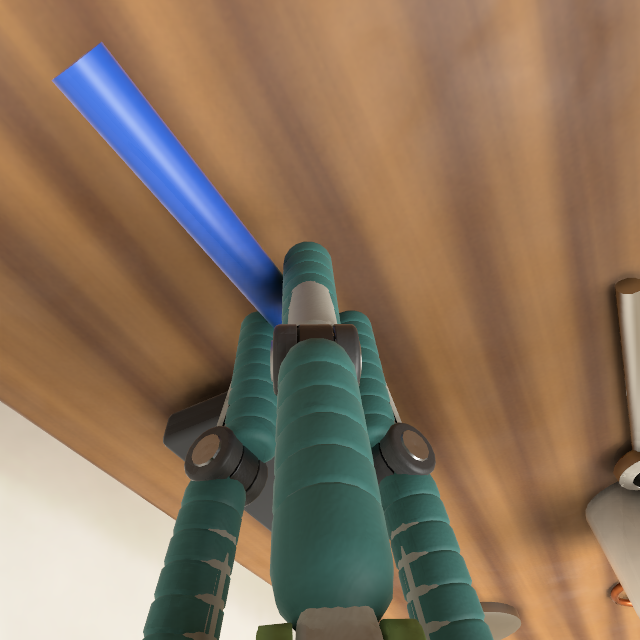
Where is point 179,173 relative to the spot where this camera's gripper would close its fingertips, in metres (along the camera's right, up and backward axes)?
(-0.027, 0.034, 0.034)

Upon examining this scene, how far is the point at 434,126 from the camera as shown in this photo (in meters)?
0.144

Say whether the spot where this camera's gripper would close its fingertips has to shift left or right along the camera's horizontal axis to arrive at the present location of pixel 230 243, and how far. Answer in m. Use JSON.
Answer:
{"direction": "left", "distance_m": 0.018}

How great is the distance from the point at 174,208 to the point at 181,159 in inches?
0.43

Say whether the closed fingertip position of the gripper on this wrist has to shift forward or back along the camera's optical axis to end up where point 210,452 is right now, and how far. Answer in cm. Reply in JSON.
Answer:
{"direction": "back", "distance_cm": 3.0}

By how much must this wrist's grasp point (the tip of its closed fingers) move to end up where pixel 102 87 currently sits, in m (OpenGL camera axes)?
(-0.037, 0.046, 0.047)

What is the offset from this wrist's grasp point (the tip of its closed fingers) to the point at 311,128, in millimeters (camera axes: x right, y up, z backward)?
(1, 64, -12)

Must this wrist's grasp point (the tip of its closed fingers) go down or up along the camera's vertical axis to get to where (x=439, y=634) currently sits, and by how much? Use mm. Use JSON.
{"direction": "down", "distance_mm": 53}

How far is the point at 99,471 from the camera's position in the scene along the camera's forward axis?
1.438 ft

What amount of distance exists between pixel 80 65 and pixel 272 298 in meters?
0.065

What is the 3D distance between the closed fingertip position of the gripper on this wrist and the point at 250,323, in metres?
0.018

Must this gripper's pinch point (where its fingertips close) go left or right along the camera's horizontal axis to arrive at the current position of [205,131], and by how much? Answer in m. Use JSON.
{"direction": "left", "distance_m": 0.033}

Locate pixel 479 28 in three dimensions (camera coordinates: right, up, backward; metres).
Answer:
(0.046, 0.084, -0.128)

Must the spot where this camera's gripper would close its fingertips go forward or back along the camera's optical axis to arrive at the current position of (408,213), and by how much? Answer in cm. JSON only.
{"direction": "forward", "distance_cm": 3.2}

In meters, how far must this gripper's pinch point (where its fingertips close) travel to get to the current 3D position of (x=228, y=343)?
0.076

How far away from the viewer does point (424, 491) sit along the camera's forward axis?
0.323 ft

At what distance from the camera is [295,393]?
0.221 feet

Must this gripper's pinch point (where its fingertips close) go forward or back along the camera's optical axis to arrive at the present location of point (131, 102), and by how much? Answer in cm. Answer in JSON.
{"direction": "back", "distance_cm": 4.4}

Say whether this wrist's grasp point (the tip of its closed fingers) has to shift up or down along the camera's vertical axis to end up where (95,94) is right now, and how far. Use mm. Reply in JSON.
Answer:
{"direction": "up", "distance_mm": 45}
